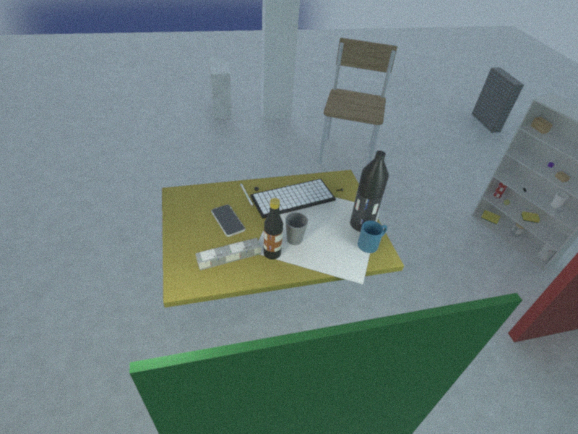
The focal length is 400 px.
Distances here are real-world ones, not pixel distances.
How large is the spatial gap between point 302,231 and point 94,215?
1.886 metres

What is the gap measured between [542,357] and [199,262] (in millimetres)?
1940

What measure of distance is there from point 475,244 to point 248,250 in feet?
6.453

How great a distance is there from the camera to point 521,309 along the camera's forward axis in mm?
2319

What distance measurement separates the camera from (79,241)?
247.3 cm

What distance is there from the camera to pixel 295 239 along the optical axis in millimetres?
1333

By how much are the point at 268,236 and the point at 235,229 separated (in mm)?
190

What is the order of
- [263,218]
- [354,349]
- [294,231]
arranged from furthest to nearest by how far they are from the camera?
[263,218]
[294,231]
[354,349]

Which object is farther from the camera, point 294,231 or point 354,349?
point 294,231

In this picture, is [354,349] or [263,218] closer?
[354,349]

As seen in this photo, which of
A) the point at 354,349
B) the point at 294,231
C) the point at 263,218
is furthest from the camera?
the point at 263,218

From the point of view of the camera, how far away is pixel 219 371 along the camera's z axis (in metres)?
0.755

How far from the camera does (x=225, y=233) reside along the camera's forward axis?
4.483 ft

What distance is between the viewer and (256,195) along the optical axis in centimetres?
150.3

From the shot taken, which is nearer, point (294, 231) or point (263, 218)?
point (294, 231)

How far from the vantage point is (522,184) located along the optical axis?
257.4 cm

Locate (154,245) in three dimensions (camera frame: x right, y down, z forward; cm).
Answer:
(-83.8, 17.8, 249.0)

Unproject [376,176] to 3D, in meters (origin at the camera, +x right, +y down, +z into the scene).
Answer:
(0.277, -0.129, 1.257)

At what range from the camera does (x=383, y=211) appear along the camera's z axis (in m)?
2.853

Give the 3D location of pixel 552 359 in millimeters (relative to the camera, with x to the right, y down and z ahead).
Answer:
(1390, 753, 2103)

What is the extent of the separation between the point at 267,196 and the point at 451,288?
4.833 feet

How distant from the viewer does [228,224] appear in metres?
1.398

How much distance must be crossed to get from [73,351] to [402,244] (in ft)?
6.538
